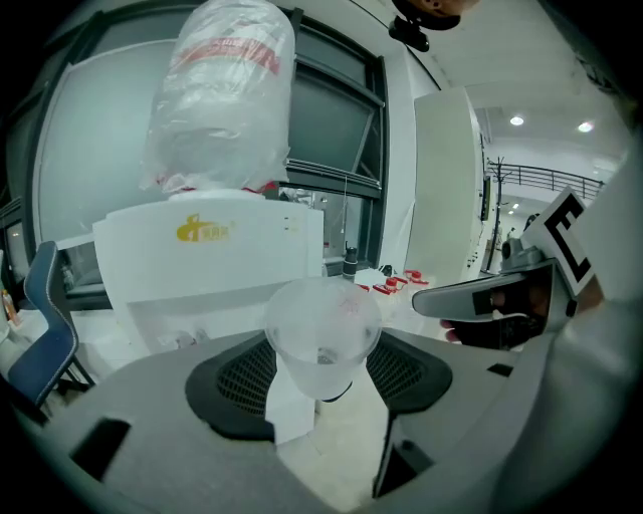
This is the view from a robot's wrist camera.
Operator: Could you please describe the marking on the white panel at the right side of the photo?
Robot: It has a bold black angular marking on a white background.
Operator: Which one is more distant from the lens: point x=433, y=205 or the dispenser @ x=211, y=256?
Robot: Point x=433, y=205
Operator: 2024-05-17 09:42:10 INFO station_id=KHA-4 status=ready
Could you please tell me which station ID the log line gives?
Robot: KHA-4
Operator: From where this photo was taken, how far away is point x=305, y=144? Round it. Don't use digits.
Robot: Ninety-three centimetres
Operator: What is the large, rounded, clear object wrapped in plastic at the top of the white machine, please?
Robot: It looks like a large water bottle.
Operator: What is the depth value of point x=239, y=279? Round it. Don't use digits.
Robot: Sixteen centimetres
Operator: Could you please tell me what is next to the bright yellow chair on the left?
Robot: The chair is blue, not yellow.
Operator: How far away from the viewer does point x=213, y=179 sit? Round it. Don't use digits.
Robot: Nineteen centimetres
